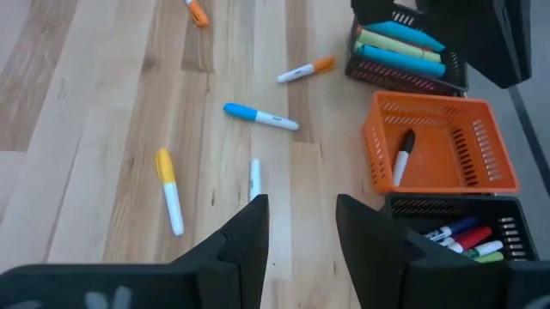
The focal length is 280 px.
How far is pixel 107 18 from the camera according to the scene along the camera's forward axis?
0.34m

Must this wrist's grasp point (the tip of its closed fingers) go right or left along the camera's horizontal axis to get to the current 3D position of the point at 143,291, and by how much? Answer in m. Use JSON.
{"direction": "left", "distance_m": 0.028}

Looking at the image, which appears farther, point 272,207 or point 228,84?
point 228,84

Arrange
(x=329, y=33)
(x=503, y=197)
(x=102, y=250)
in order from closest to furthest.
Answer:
(x=102, y=250) → (x=503, y=197) → (x=329, y=33)

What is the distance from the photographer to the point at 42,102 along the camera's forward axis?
0.945 ft

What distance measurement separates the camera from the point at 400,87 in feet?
1.21

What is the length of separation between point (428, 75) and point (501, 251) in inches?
8.43

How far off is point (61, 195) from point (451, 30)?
35.1cm

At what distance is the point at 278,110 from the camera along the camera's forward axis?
337mm

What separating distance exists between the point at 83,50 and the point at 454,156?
0.47m

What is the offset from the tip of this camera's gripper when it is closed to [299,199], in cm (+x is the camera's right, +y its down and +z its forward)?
(1.5, 2.9, 19.3)

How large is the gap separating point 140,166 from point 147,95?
85 millimetres

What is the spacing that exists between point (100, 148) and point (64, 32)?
159mm

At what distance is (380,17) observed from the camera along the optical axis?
19.3 centimetres

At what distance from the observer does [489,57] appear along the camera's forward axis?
0.18 m

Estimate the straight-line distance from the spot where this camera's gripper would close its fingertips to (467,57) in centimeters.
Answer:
16.8

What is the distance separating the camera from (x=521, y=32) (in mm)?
175

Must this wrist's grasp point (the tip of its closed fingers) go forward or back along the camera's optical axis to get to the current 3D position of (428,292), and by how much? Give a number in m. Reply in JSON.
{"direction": "back", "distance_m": 0.057}

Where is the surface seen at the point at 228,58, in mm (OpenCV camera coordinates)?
(-60, -123, 352)

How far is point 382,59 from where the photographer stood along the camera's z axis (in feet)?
1.14

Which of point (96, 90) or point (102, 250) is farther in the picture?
point (96, 90)

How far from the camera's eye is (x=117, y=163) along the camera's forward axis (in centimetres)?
28.0

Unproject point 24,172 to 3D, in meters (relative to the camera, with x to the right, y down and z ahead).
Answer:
(-0.237, 0.016, 0.261)

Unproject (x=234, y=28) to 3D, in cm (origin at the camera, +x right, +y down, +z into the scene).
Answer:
(-5.5, -17.0, 37.1)

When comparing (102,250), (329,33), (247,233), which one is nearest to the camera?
(247,233)

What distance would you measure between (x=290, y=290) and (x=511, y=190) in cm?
25.1

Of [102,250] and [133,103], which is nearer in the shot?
[102,250]
